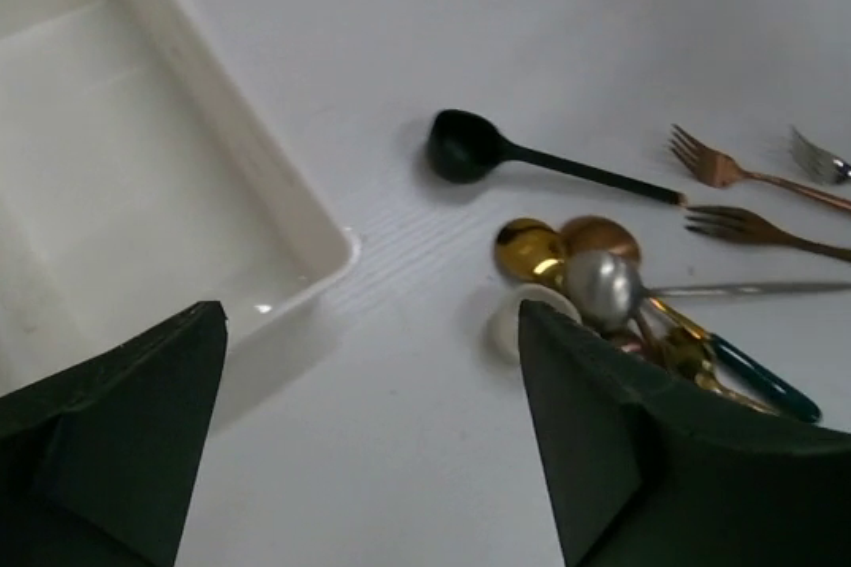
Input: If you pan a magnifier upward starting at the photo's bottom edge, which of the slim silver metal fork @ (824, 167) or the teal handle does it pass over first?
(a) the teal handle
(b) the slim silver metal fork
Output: (a) the teal handle
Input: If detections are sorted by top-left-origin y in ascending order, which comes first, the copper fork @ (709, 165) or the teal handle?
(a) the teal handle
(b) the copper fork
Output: (b) the copper fork
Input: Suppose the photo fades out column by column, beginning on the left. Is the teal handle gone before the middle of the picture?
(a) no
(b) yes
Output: (a) no
